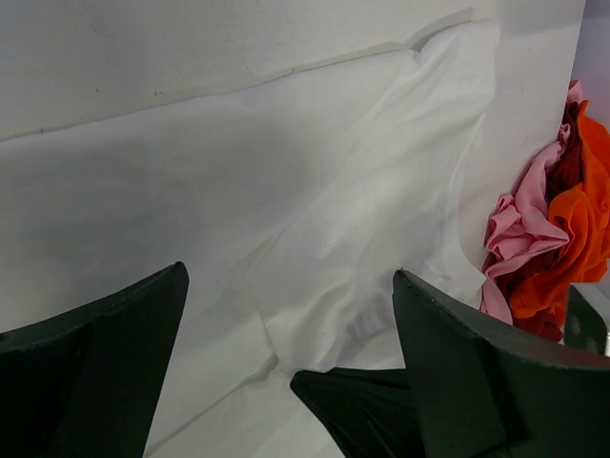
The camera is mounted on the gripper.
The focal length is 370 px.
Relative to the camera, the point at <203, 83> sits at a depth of 6.3 in.
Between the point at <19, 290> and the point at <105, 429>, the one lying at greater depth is the point at <19, 290>.
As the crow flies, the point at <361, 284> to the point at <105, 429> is 8.1 in.
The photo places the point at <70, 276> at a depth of 5.6 in.
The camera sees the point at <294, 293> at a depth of 9.0 in.
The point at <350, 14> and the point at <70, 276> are 7.3 in apart.
